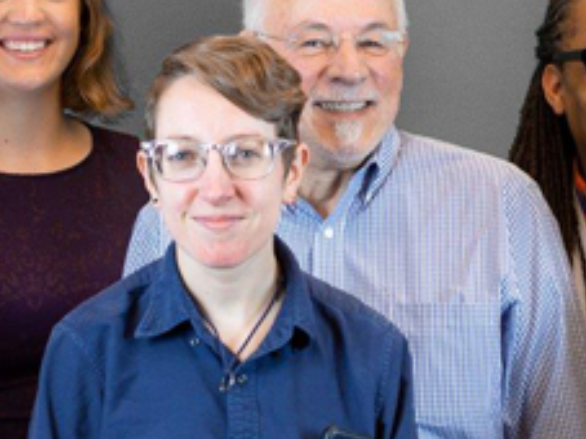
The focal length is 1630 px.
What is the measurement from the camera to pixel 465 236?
2.86 m

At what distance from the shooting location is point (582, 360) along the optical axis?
2.90m

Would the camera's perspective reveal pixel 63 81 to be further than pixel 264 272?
Yes

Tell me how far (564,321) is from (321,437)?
81 centimetres

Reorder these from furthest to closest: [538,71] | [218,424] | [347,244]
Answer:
[538,71]
[347,244]
[218,424]

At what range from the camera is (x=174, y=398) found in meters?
2.20

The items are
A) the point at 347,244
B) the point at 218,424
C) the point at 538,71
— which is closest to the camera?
the point at 218,424

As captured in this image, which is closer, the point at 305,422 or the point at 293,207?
the point at 305,422

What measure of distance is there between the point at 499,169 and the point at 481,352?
1.16ft

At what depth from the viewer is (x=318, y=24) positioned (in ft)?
9.32

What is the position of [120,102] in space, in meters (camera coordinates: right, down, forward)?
(-0.34, -0.23, 3.27)

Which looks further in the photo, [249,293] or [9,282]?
[9,282]

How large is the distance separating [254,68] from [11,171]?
101cm

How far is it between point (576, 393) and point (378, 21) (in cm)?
75

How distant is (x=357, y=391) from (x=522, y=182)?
825mm

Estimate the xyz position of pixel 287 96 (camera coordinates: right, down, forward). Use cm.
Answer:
(-1, -17, 226)

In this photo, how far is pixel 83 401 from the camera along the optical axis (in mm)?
2220

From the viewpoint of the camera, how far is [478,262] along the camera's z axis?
283 centimetres

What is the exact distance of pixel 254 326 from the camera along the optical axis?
2.26 m

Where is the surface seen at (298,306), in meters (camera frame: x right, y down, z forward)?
(0.01, 0.12, 2.24)

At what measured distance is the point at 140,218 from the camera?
2.92m

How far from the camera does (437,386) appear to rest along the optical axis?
9.14ft

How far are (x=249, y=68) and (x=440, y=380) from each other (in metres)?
0.79
